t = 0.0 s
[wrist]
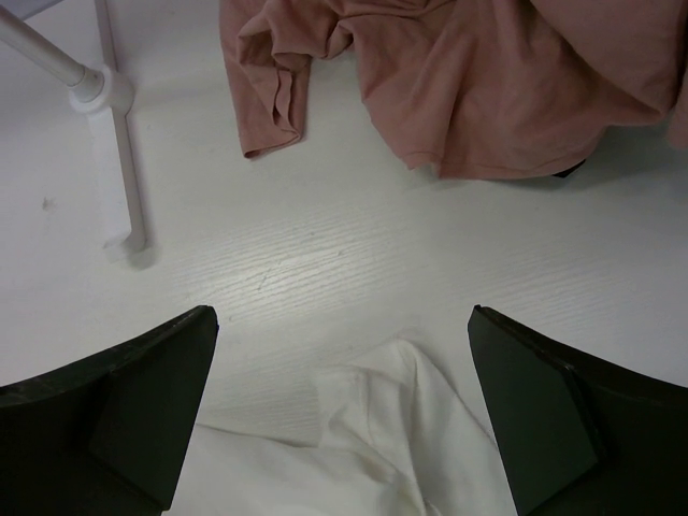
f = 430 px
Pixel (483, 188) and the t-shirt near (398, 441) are 19.1cm apart.
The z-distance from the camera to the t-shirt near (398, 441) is 29.5cm.
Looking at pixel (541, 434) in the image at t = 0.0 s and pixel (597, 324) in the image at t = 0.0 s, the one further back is pixel (597, 324) in the image at t = 0.0 s.
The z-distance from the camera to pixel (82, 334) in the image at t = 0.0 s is 39.5cm.
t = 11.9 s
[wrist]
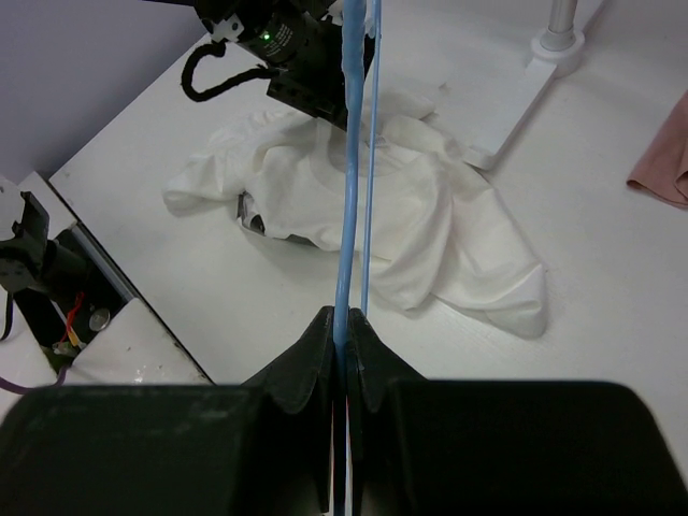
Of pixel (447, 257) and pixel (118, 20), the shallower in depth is pixel (447, 257).
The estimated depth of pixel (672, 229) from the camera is 36.9cm.
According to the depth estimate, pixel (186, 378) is 44.6cm from the camera.
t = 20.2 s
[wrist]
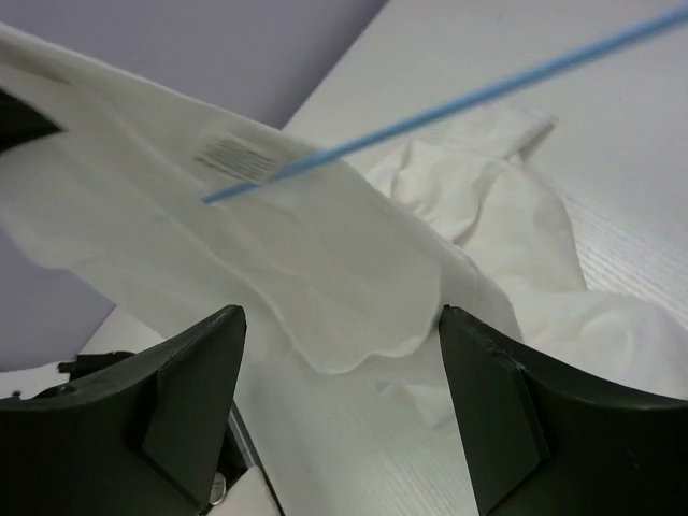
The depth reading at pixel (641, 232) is 30.1cm.
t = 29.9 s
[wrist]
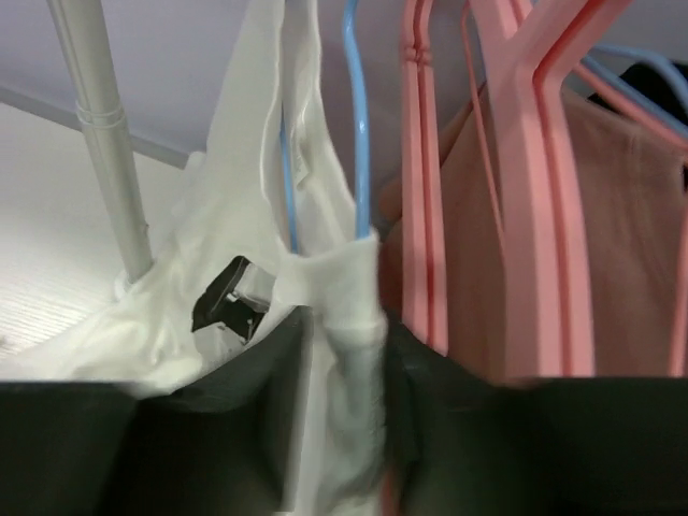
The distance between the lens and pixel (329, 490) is 13.6cm.
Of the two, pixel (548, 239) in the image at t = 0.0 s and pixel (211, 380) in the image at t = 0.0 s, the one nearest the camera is pixel (548, 239) in the image at t = 0.0 s.
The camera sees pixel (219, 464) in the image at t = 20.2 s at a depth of 42.8cm.
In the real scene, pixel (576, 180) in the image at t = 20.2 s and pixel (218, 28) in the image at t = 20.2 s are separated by 45.1cm, point to point.
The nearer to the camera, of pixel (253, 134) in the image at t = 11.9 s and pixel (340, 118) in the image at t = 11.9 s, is pixel (340, 118) in the image at t = 11.9 s.
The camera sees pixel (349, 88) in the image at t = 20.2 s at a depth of 56.3cm.
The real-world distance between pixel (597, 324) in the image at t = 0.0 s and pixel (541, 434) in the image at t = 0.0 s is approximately 21.5cm.
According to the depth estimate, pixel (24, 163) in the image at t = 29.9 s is 47.5cm from the camera.
